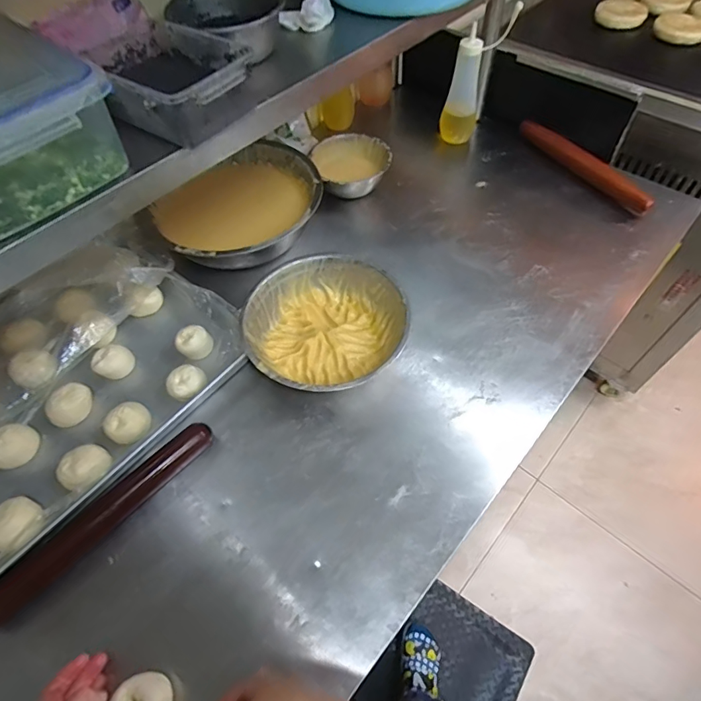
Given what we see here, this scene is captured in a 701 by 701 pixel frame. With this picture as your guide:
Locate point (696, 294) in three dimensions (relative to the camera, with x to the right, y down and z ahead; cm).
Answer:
(86.5, -13.9, 110.9)

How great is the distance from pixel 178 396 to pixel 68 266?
0.332 metres

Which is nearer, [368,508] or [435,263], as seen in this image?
[368,508]

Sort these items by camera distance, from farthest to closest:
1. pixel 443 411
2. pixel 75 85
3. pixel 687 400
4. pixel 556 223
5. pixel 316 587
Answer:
pixel 687 400 → pixel 556 223 → pixel 443 411 → pixel 316 587 → pixel 75 85

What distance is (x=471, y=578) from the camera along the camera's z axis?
129.8 cm

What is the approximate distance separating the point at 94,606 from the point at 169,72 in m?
0.696

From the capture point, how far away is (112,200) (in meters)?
0.508

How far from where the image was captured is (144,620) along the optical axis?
513mm

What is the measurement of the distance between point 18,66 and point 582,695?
1.660m

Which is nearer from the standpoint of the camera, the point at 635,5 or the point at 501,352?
the point at 501,352

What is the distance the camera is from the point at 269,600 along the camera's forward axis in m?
0.525

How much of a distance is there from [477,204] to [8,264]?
0.784 meters

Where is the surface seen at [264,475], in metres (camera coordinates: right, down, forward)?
(-0.118, 0.172, 0.607)

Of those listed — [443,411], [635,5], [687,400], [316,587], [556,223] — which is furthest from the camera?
[687,400]

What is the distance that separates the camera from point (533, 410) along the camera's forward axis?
2.125ft

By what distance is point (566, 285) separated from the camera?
77.0 cm

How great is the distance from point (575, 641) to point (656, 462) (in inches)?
24.29

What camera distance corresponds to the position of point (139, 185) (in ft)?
1.707

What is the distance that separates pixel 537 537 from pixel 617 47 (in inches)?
54.78

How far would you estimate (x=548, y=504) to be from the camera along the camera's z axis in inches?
55.96

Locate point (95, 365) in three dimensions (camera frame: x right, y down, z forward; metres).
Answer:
(-0.390, 0.022, 0.675)

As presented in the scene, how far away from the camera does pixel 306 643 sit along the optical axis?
1.646ft

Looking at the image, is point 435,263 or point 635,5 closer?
point 435,263
